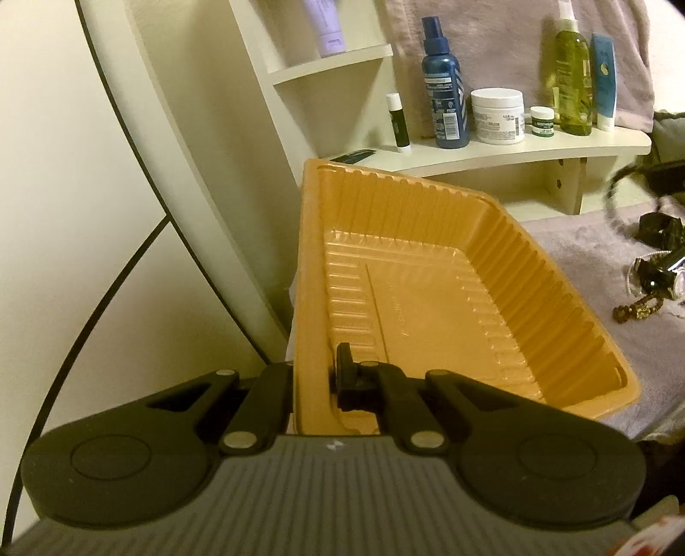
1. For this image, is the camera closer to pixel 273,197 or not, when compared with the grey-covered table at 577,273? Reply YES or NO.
NO
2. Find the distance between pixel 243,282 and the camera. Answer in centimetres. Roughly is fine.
49
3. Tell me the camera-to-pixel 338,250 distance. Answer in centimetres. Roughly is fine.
28
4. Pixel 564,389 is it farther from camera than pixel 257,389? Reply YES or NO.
YES
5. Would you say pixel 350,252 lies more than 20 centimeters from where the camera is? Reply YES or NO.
YES
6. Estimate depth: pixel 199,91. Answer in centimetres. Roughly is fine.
34
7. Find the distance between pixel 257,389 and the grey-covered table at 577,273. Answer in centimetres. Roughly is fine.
32
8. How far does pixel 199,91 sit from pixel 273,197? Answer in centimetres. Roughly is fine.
19
